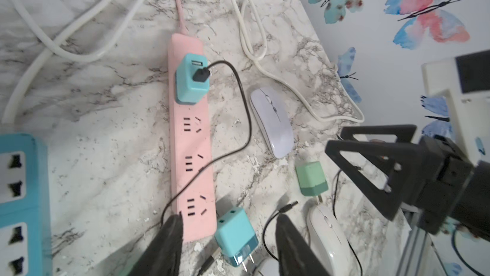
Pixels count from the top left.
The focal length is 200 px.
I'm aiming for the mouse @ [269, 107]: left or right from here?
right
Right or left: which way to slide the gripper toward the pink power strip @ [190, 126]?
left
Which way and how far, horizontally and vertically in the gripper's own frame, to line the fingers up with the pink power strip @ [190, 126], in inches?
1.6 in to the left; 1.4 in down
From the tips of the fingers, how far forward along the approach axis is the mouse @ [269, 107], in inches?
approx. 9.0 in
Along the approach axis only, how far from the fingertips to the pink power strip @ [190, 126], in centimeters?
approx. 13.9 cm
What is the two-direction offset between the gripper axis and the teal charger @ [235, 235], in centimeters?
1.2 cm to the right; 13.7 cm down
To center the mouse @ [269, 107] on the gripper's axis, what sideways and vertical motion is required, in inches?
2.8 in to the right; 2.2 in down
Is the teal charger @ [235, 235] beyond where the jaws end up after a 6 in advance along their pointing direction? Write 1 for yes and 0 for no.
0
